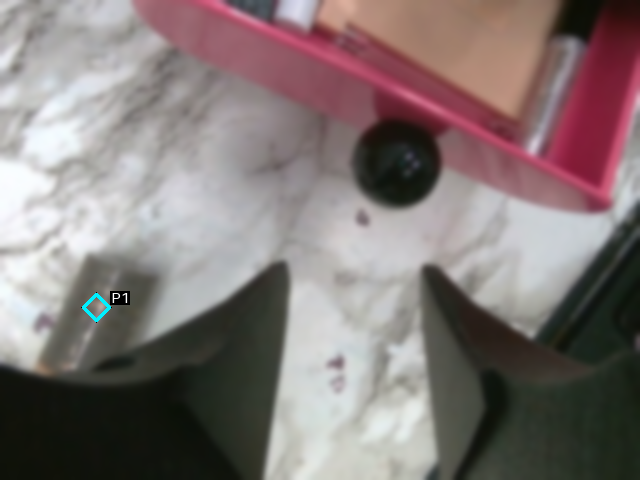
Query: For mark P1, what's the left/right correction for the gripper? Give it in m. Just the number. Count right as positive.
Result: -0.103
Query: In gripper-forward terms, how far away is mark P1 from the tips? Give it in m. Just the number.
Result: 0.009
